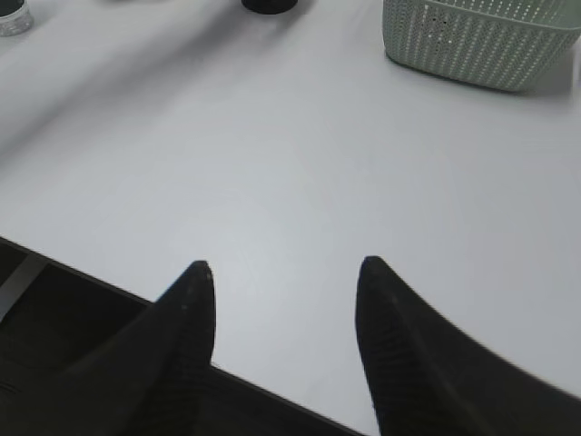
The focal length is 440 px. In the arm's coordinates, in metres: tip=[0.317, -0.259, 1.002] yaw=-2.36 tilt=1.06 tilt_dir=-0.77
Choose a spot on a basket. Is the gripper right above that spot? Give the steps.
Basket: pixel (480, 31)
Where the gripper would land: (294, 431)
Offset right in the image ≈ 0.185 m
Offset up in the image ≈ 0.325 m
Image right, in the arm's axes = (cos(yaw), sin(yaw)) = (cos(-2.36), sin(-2.36)) = (-0.710, -0.704)
Image up, in the arm's axes = (-sin(yaw), cos(yaw)) = (0.704, -0.710)
Move = offset right × image right + offset up × image up = 0.185 × (-0.710, -0.704) + 0.325 × (0.704, -0.710) = (0.097, -0.361) m
Target = tip + move = (0.317, -0.259) + (0.097, -0.361) = (0.414, -0.620) m
Distance to move = √(0.097² + (-0.361)²) = 0.374 m
Lined up (within 0.02 m)? 0.374 ≥ 0.02, so no
